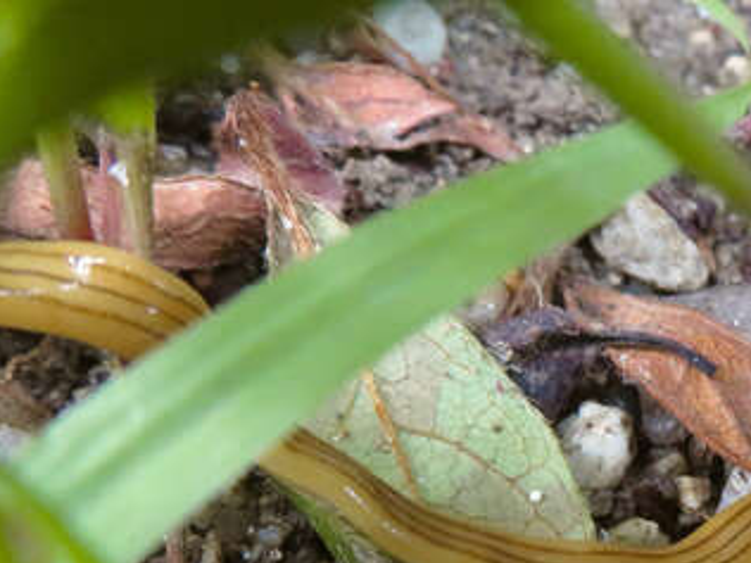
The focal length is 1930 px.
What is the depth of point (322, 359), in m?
0.103
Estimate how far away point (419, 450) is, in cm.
13.9
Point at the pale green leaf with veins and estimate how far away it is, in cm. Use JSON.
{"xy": [459, 435], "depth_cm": 14.0}
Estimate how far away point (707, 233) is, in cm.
16.5
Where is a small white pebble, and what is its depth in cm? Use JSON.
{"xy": [652, 248], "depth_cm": 16.2}
